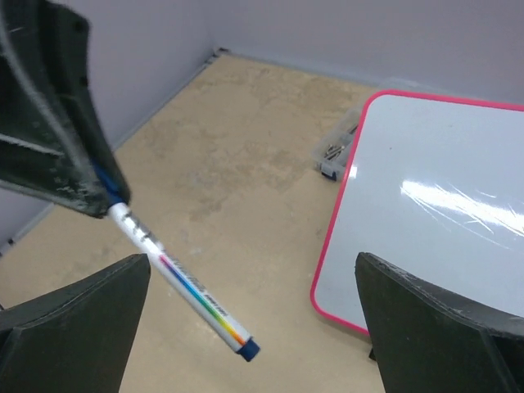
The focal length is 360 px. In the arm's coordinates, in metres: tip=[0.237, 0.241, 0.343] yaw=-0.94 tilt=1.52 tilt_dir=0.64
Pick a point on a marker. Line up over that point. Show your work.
Marker: pixel (237, 337)
Spot straight below the gripper: below the image
Gap right in the image ~ -0.014 m
Gap up in the image ~ -0.019 m, ignoring height (the point only appears above the landing spot because of the viewpoint)
Image right, in the arm's axes = (cos(yaw), sin(yaw)) = (cos(-0.94), sin(-0.94)) = (0.590, -0.808)
Image up, in the arm's axes = (-sin(yaw), cos(yaw)) = (0.808, 0.590)
Move = gap right * image right + gap up * image up = -0.014 * (0.590, -0.808) + (-0.019) * (0.808, 0.590) = (-0.024, 0.000) m
New position = tip + move = (0.237, 0.241) + (-0.024, 0.000) = (0.213, 0.241) m
Distance to move = sqrt((-0.024)**2 + 0.000**2) = 0.024 m
Lined up before moving (within 0.02 m)? 0.024 >= 0.02, so no
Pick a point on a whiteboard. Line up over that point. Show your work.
Whiteboard: pixel (466, 200)
Spot straight below the gripper: below the image
Gap right in the image ~ 0.176 m
Gap up in the image ~ 0.163 m
Image right, in the arm's axes = (cos(yaw), sin(yaw)) = (cos(-0.94), sin(-0.94)) = (0.590, -0.808)
Image up, in the arm's axes = (-sin(yaw), cos(yaw)) = (0.808, 0.590)
Move = gap right * image right + gap up * image up = 0.176 * (0.590, -0.808) + 0.163 * (0.808, 0.590) = (0.236, -0.046) m
New position = tip + move = (0.237, 0.241) + (0.236, -0.046) = (0.473, 0.195) m
Distance to move = sqrt(0.236**2 + (-0.046)**2) = 0.240 m
Lined up before moving (within 0.02 m)? 0.240 >= 0.02, so no
